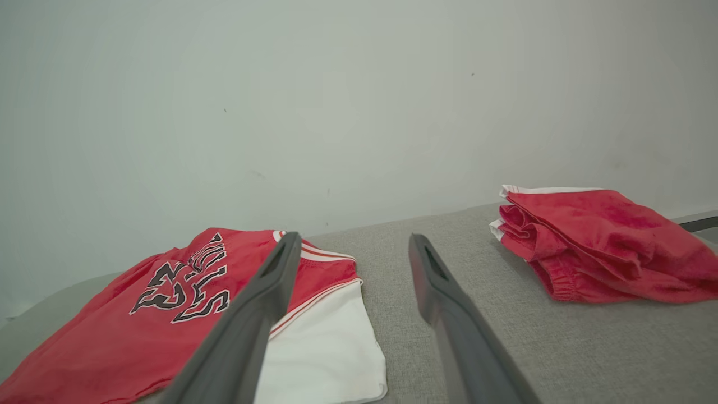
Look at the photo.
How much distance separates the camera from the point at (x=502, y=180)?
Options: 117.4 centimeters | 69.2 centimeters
69.2 centimeters
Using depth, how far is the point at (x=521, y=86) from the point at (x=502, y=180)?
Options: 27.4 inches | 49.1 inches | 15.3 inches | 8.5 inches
8.5 inches
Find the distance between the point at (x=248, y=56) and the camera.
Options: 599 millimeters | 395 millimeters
599 millimeters
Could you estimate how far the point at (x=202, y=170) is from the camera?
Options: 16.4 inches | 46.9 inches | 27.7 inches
27.7 inches
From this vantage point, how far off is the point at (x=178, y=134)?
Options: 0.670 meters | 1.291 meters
0.670 meters
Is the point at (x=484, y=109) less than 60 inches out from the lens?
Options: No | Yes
Yes
